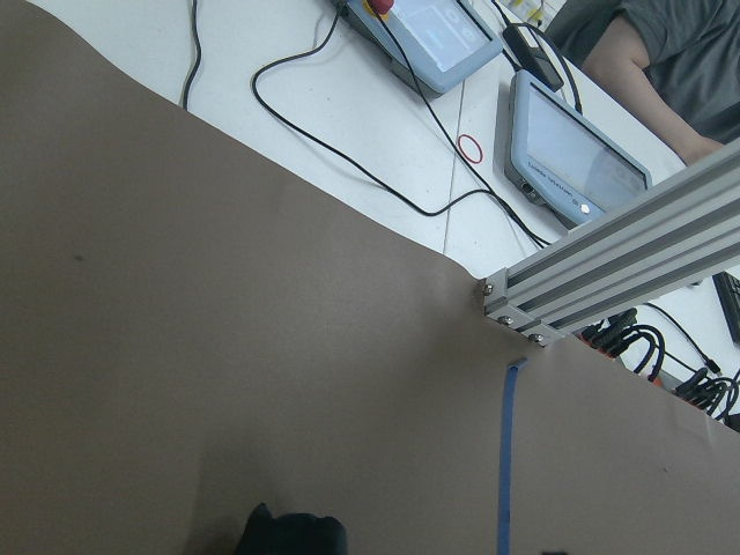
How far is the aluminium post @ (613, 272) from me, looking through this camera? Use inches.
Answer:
13.0 in.
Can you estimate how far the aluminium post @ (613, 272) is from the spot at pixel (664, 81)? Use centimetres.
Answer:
104.0 cm.
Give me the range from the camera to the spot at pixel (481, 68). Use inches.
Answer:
30.6 in.
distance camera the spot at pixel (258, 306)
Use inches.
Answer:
11.7 in.
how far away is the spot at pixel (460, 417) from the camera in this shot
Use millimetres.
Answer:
346 mm.
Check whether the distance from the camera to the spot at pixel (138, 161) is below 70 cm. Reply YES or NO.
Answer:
YES.
